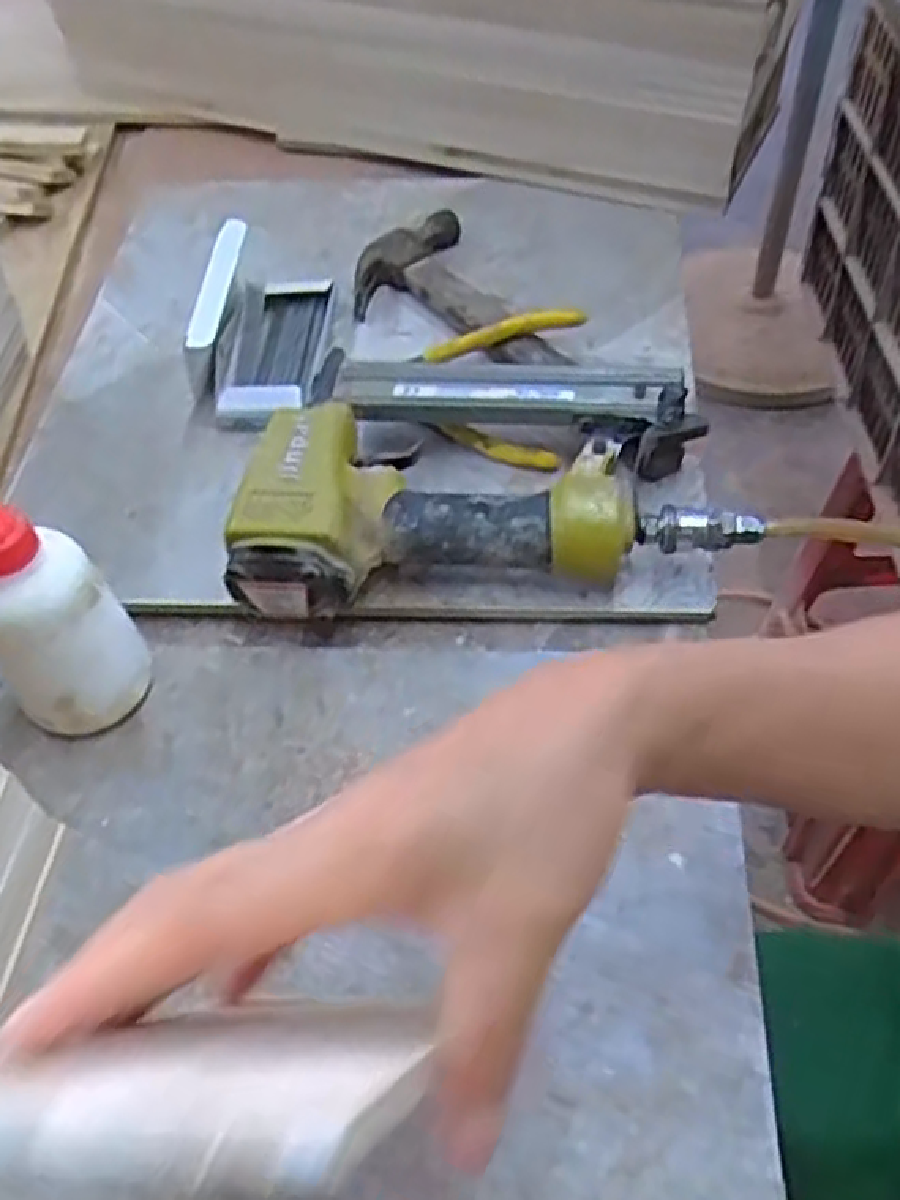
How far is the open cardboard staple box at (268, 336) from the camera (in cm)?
60.2
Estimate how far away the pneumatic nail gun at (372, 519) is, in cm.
53.5
